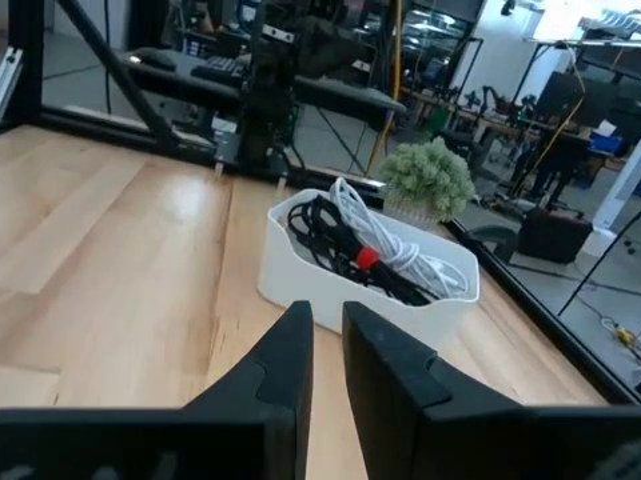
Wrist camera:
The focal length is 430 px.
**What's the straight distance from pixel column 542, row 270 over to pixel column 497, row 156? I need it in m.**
1.175

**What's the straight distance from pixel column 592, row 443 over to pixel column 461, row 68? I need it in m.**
5.211

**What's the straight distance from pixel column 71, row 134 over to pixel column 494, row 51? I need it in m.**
4.846

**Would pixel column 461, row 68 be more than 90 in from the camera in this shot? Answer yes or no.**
yes

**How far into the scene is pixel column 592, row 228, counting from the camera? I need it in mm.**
3464

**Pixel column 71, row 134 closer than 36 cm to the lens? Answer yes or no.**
no

